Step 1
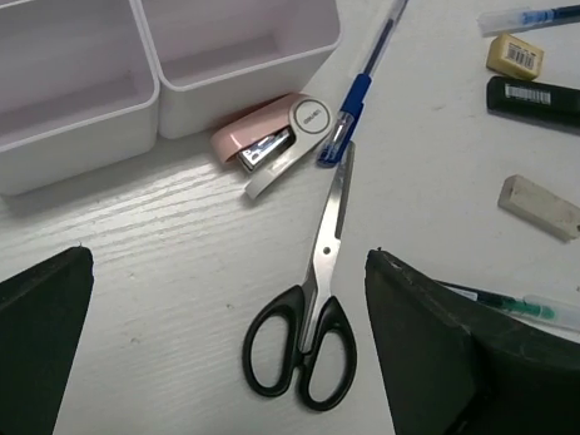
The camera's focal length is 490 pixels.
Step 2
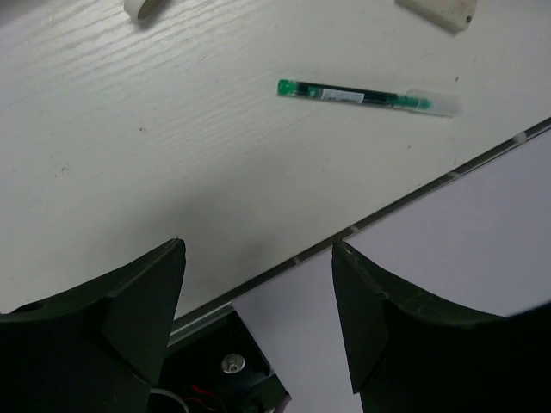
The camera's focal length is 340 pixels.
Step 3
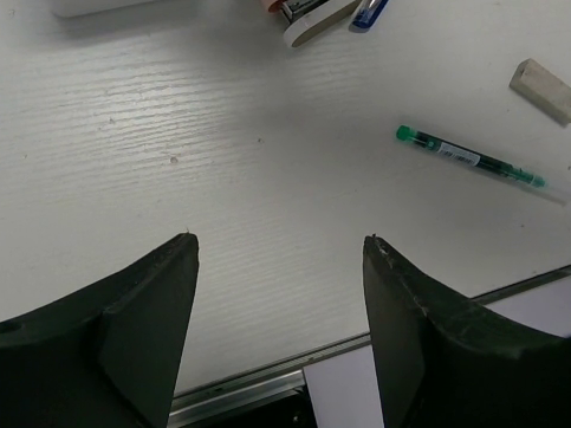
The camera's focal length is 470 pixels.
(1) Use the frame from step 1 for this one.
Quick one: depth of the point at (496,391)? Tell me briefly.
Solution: 75 millimetres from the camera.
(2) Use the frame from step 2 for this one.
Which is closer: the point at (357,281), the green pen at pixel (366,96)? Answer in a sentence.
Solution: It's the point at (357,281).
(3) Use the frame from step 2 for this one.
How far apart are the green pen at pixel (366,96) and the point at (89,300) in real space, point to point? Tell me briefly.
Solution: Looks like 211 millimetres.
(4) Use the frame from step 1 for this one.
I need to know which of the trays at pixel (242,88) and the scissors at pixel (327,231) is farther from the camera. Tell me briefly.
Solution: Probably the scissors.
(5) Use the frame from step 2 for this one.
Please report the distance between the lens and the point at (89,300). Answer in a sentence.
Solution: The depth is 81 millimetres.
